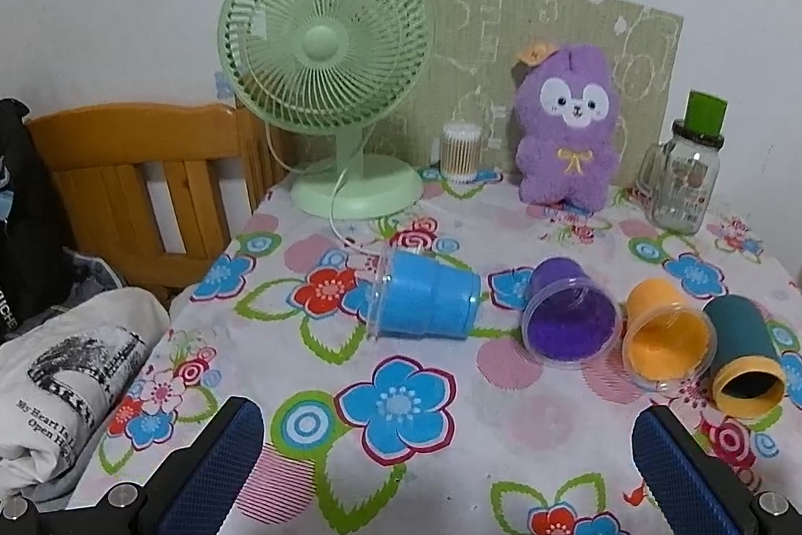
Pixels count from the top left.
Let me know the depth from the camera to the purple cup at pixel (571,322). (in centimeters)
about 37 centimeters
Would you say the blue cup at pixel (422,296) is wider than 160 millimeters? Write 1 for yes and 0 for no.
0
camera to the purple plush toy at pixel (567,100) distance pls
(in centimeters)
about 51 centimeters
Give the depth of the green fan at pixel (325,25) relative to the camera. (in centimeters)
about 35 centimeters
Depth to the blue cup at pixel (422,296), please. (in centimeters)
about 33 centimeters
